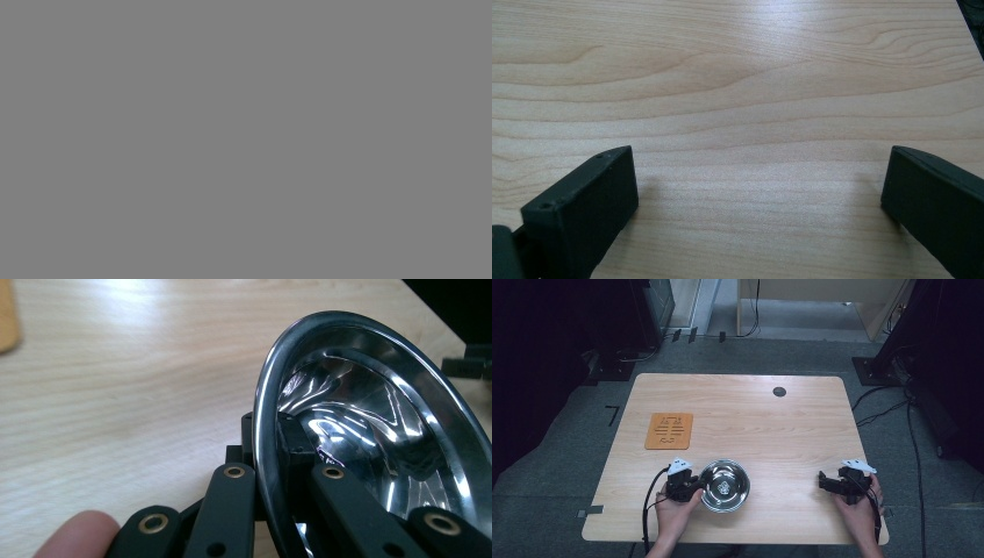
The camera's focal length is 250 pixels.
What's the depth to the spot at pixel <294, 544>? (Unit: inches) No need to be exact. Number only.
3

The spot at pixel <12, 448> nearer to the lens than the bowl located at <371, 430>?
Yes

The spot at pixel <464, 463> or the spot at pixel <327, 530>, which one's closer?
spot at pixel <327, 530>

